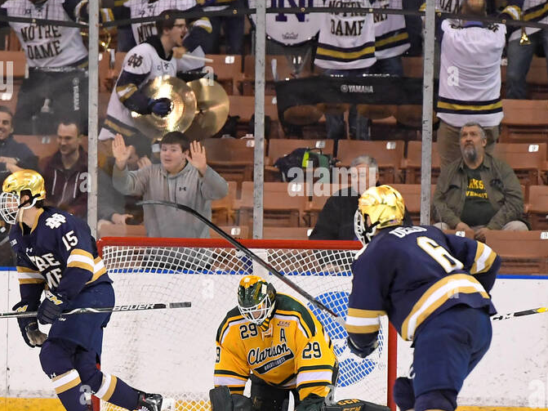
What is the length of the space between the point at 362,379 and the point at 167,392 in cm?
111

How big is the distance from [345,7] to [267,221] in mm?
1381

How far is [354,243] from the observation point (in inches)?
330

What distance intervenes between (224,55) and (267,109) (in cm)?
41

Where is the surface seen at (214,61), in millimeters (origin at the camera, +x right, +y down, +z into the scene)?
(-356, -860, 8843)

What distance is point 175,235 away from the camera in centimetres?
865

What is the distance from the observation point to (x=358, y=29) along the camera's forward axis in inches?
349

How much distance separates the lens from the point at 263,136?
8.75 metres

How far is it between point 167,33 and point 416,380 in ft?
14.2

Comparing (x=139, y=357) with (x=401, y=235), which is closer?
(x=401, y=235)

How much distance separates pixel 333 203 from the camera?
8681 mm

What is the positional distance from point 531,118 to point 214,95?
1.91 metres

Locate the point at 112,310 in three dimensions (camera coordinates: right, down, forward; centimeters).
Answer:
(-84, 55, 773)

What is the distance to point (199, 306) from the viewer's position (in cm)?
842

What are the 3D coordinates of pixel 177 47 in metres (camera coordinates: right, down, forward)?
(-0.58, -0.95, 8.91)

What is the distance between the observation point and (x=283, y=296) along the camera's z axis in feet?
25.4

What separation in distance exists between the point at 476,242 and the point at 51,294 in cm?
296

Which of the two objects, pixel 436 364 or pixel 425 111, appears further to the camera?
pixel 425 111

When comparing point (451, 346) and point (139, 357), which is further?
point (139, 357)

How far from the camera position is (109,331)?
839 cm

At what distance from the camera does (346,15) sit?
8862 millimetres
